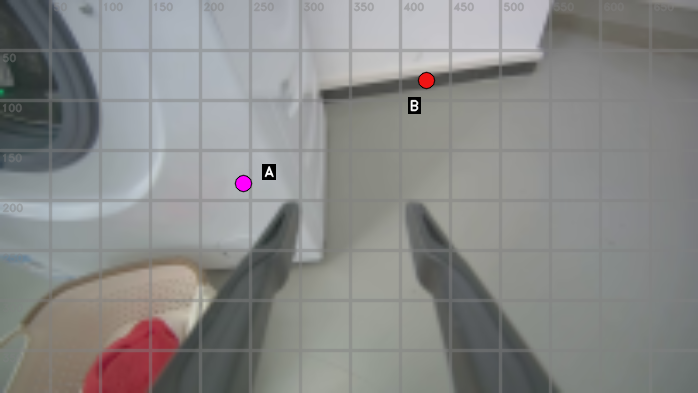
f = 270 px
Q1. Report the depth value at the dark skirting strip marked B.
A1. Roughly 86.1 cm from the viewpoint.

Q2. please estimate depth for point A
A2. 33.8 cm.

